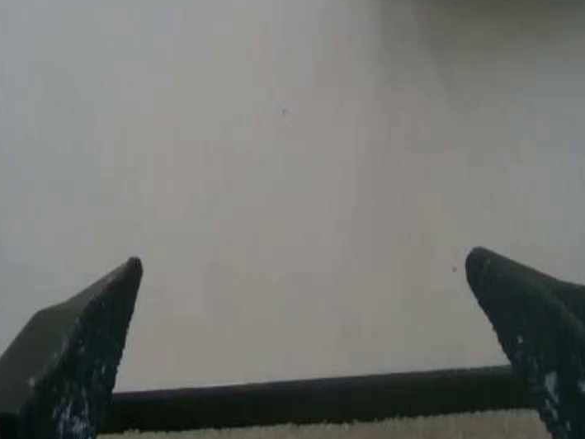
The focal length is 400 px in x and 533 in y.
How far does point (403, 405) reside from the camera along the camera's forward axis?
0.543m

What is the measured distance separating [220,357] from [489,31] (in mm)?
407

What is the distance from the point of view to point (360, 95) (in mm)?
396

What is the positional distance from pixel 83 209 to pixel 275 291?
9.12 inches

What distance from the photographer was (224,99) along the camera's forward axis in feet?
1.316

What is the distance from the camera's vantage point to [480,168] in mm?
430

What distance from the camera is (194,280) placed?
473 millimetres

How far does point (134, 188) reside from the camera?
17.10 inches

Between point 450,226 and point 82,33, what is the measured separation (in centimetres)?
40.8

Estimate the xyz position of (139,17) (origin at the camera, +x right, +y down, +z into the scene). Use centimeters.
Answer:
(-14.5, -14.3, 37.5)

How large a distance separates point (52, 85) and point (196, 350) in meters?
0.284

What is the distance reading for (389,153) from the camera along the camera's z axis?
0.418 m

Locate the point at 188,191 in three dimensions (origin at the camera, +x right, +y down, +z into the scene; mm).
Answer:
(-114, -23, 435)

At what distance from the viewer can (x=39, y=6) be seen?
37.2 centimetres

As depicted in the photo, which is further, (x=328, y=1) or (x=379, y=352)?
(x=379, y=352)

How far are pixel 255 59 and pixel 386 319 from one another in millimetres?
279

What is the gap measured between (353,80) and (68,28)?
0.911ft

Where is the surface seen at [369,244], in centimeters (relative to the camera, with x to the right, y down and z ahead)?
(8.5, 2.1, 45.7)

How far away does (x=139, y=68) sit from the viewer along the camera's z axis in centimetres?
39.0
